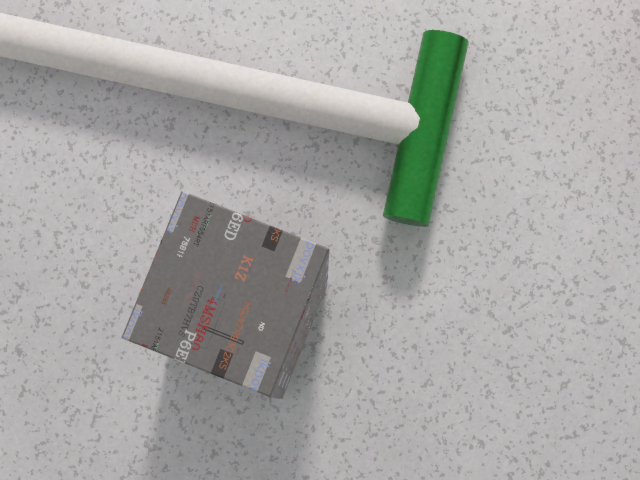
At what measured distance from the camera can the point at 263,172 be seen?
2.764 ft

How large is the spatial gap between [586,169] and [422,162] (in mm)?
101

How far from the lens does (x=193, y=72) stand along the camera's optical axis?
82.3 centimetres

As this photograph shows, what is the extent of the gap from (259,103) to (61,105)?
119 mm

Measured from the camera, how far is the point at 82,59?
2.710 feet

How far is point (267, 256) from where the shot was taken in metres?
0.638

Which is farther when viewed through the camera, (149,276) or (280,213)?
(280,213)

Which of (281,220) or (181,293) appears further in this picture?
(281,220)

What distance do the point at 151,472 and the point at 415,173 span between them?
227 mm

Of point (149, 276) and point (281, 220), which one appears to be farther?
point (281, 220)

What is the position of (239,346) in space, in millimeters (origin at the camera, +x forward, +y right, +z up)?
(633, -35, -47)

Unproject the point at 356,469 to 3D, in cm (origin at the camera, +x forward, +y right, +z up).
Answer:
(82.3, 2.1, -13.1)

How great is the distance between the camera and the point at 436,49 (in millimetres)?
824

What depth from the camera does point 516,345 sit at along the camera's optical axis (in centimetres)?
83.1

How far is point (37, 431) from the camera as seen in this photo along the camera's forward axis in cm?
82.6

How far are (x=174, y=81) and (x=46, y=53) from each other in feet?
0.247

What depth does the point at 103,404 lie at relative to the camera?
2.715ft

